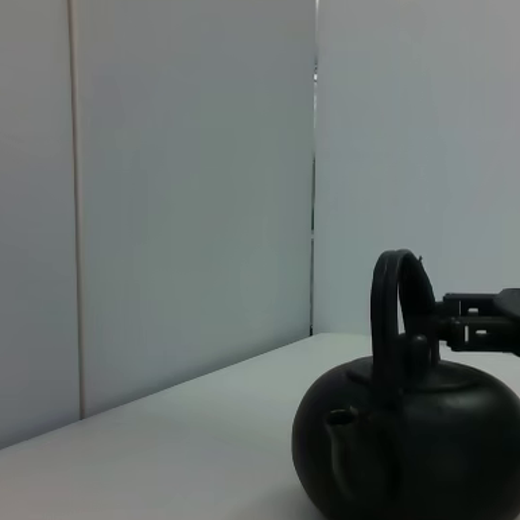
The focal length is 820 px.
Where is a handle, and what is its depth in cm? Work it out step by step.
Pixel: (406, 356)
Edge pixels: (403, 249), (405, 383)
Size in pixels = sqrt((405 - 403)^2 + (383 - 249)^2) = 134 px
Real size ≈ 7.5 cm
Distance from the camera = focal length * real size / size in pixels = 820 * 7.5 / 134 = 45.9 cm
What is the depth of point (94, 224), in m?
0.664
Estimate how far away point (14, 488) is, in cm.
53.2
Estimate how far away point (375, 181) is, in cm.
92.4
